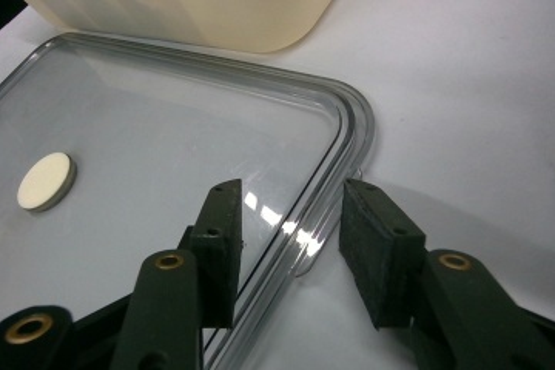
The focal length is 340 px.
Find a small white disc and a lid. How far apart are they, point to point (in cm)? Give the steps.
Small white disc: at (48, 181), depth ≈ 17.8 cm
Lid: at (170, 121), depth ≈ 17.3 cm
Difference in the image plane ≈ 7.4 cm
Depth difference = 17.8 - 17.3 = 0.5 cm
Straight-line distance = sqrt(difference in the image plane^2 + depth difference^2) = sqrt(7.4^2 + 0.5^2) = 7.4 cm
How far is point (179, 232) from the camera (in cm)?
13.1
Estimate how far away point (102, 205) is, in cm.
16.0
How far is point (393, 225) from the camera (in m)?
0.07
